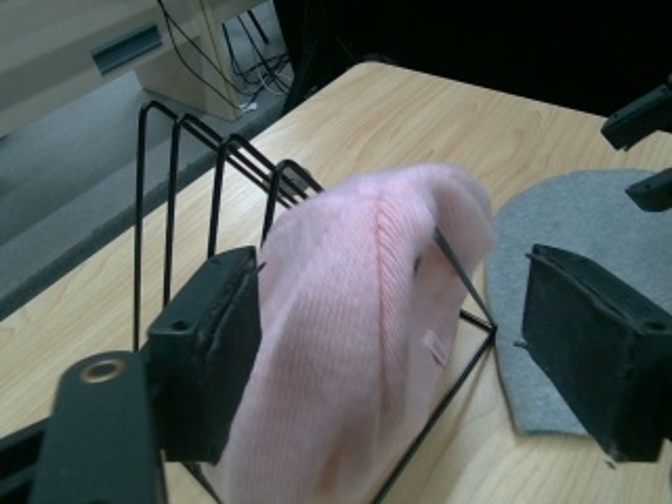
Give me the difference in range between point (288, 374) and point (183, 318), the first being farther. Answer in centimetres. ~4.2 centimetres
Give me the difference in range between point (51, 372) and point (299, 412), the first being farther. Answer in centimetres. ~21.5 centimetres
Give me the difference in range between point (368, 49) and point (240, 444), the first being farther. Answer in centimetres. ~125.7 centimetres
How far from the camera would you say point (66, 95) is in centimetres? ~121.1 centimetres
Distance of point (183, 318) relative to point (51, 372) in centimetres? ~32.4 centimetres
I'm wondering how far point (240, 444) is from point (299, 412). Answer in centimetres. ~2.1 centimetres
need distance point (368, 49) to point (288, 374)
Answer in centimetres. ~142.4 centimetres
